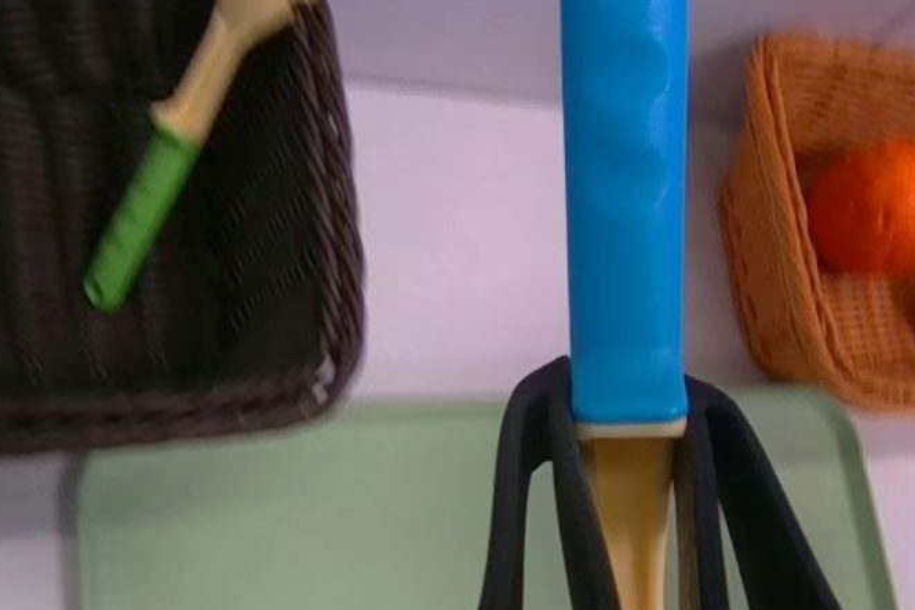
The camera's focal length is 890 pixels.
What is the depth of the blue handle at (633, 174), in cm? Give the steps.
Physical size ≈ 1.3 cm
Opposite edges: (567, 174), (684, 174)
Size in the image = 684 - 567 = 117 px
Depth = focal length · physical size / size in the image = 890 · 1.3 / 117 = 9.9 cm
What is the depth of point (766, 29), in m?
0.45
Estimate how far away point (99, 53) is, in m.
0.35
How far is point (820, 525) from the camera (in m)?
0.48
